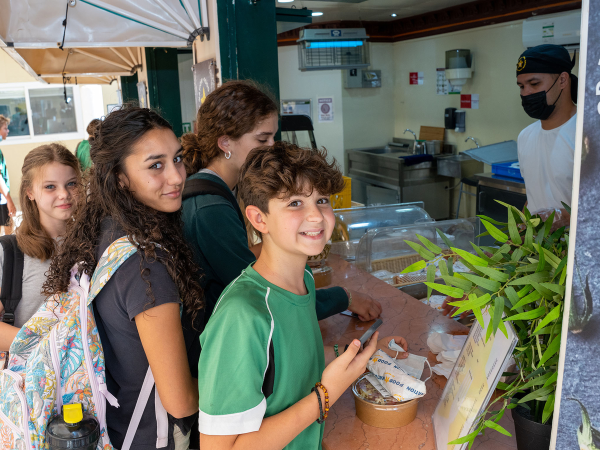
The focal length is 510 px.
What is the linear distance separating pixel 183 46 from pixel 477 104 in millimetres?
5193

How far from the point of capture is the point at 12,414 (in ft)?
4.27

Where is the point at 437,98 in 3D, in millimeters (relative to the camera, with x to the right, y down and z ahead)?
(2094, -1928, 7806)

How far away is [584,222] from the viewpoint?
716 mm

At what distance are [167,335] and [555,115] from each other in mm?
2536

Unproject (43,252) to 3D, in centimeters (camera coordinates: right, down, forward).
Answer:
(-95, 10, 189)

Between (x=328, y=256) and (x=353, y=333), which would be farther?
(x=328, y=256)

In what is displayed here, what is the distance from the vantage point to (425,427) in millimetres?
1334

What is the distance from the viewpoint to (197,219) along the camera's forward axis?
5.36ft

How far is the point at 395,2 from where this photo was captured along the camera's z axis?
257 inches

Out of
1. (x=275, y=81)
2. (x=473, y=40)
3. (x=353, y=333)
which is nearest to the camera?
(x=353, y=333)

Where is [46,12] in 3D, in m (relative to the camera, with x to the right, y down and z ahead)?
(-1.32, -1.11, 2.66)

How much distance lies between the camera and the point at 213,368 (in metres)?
1.06

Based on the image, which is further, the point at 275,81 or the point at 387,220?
the point at 387,220

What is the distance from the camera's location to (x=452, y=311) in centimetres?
202

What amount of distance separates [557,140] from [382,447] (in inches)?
85.3

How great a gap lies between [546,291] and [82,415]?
3.60 ft

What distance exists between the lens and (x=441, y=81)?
7.64 m

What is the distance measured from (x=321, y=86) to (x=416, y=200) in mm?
2658

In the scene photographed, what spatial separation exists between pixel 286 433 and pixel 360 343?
0.26m

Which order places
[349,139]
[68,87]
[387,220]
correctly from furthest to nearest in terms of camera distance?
[68,87], [349,139], [387,220]

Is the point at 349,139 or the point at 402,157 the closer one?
the point at 402,157

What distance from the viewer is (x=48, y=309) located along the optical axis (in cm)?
142
